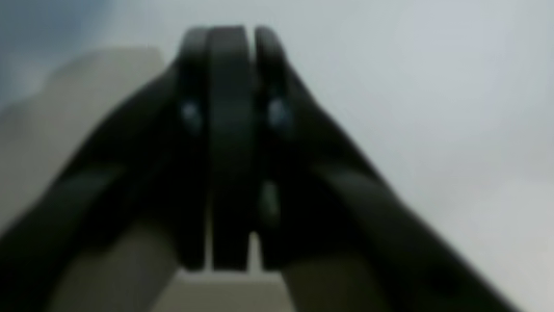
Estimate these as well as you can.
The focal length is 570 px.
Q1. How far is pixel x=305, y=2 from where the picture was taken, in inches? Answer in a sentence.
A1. The camera is separated from pixel x=305, y=2 by 6.6 inches.

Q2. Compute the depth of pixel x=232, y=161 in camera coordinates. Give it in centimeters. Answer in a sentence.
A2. The depth of pixel x=232, y=161 is 9.5 centimeters.

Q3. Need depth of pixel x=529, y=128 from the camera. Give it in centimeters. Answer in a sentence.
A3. The z-distance from the camera to pixel x=529, y=128 is 17.6 centimeters.

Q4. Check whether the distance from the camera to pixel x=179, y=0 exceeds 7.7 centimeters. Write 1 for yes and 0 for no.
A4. 1

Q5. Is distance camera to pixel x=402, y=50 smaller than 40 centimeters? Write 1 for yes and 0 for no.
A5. 1

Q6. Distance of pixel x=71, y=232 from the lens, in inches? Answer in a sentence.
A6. Pixel x=71, y=232 lies at roughly 2.7 inches from the camera.

